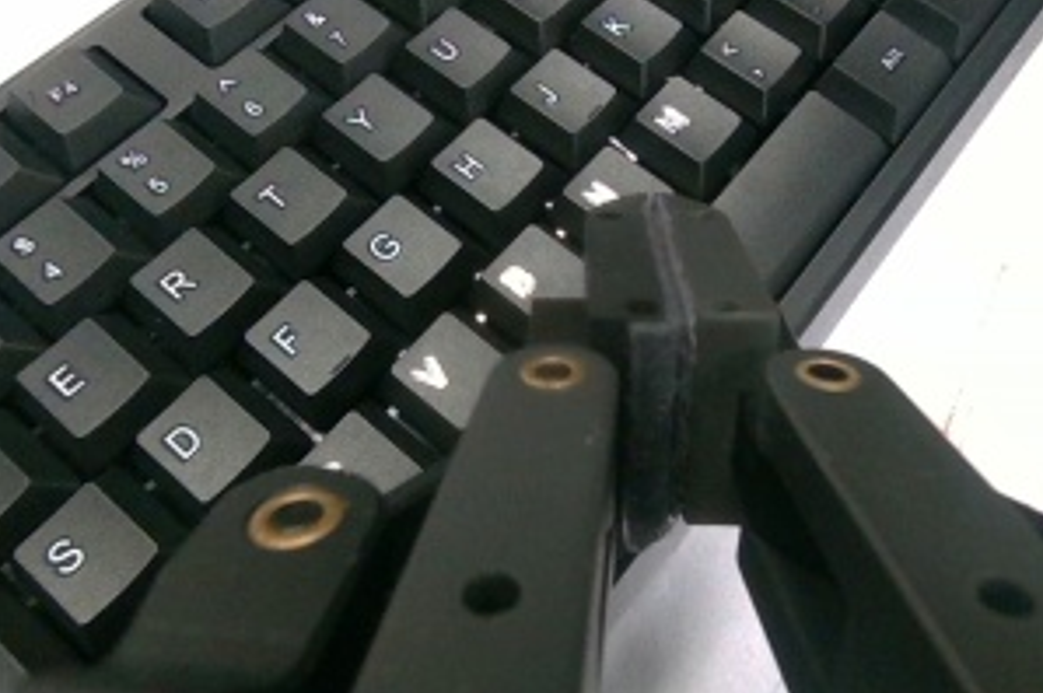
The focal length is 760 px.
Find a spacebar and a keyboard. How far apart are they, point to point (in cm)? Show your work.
Spacebar: pixel (789, 197), depth ≈ 12.2 cm
Keyboard: pixel (211, 253), depth ≈ 11.2 cm
Difference across the image ≈ 8.9 cm
Depth difference = 12.2 - 11.2 = 1.0 cm
Distance = sqrt(difference across the image^2 + depth difference^2) = sqrt(8.9^2 + 1.0^2) = 9.0 cm
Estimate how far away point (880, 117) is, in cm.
13.1
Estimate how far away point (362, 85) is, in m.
0.124
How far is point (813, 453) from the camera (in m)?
0.066
